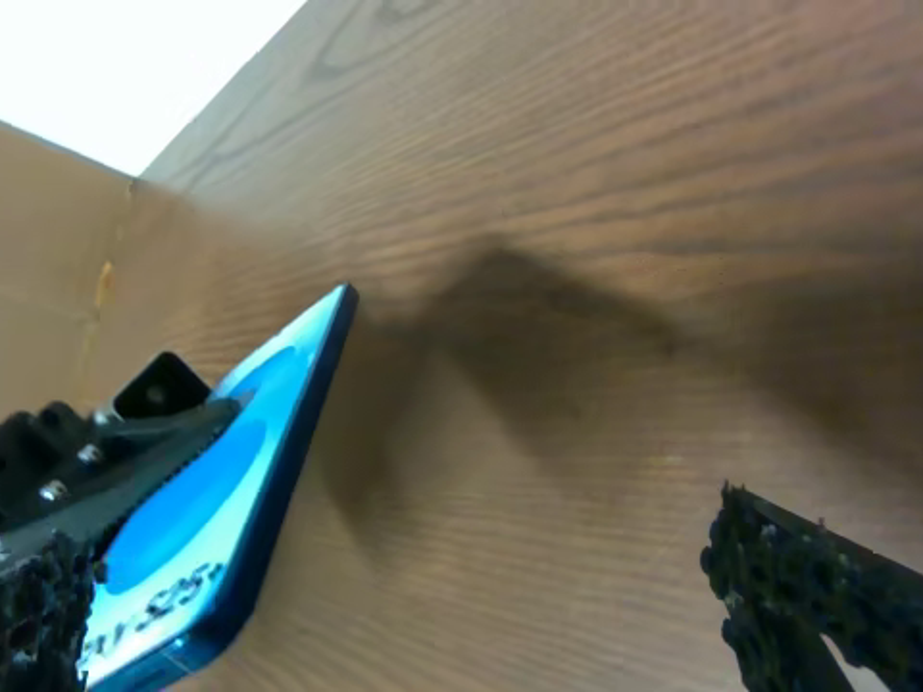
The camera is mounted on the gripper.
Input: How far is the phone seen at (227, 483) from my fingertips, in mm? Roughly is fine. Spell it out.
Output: Fifty-nine millimetres
